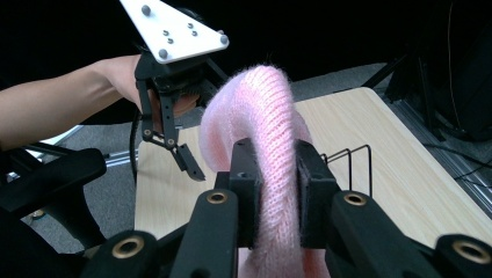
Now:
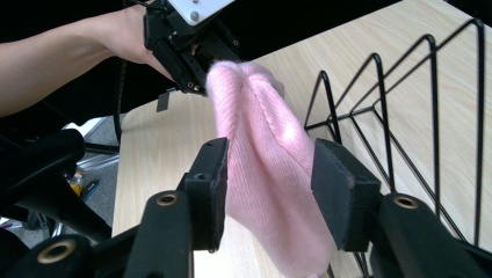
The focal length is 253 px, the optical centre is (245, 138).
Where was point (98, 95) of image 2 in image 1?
hidden
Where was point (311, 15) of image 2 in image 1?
[289, 66]
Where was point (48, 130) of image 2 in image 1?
hidden
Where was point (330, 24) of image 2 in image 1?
[303, 75]
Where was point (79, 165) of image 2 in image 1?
hidden
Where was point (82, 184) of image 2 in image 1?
hidden
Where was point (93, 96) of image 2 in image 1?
hidden
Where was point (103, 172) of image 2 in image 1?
hidden
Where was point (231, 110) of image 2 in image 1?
moved
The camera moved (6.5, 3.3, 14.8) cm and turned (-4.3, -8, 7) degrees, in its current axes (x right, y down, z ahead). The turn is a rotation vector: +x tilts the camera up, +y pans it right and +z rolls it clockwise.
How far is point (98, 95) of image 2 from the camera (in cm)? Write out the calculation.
In image 1: hidden, so can't triangulate
Depth by eye ≈ 120.3 cm
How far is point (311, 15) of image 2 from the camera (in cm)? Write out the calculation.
In image 1: (289, 66)
Lens distortion: small
Without the rotation = (289, 66) rotated by (4.3, 8, -7) degrees = (317, 35)
Parallax in y = 35 - 15 = 20 px
Pixels from centre = 35 - 138 = -103 px
Depth = (focal length * move down - pixels from centre * move ahead) / parallax = (253 * 3.3 - (-103) * 14.8) / 20 = (834.9 - (-1524.4)) / 20 = 2359.3 / 20 = 118.0 cm
